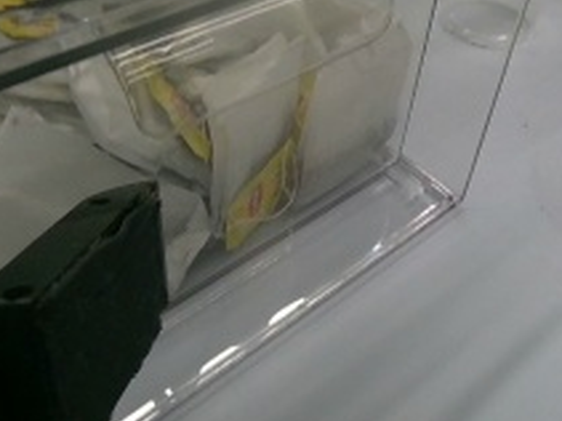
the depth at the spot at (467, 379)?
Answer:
The spot at (467, 379) has a depth from the camera of 0.164 m.
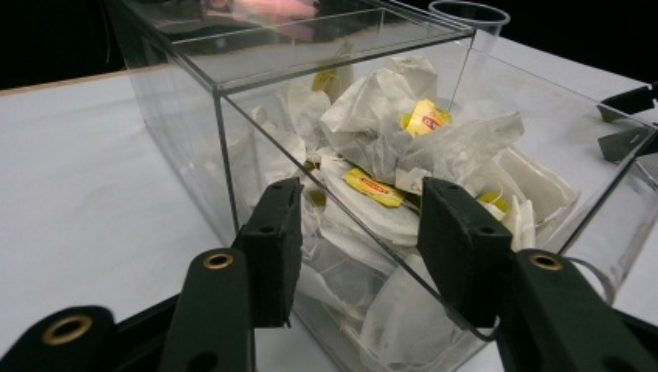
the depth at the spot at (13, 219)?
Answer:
The spot at (13, 219) has a depth from the camera of 0.205 m.
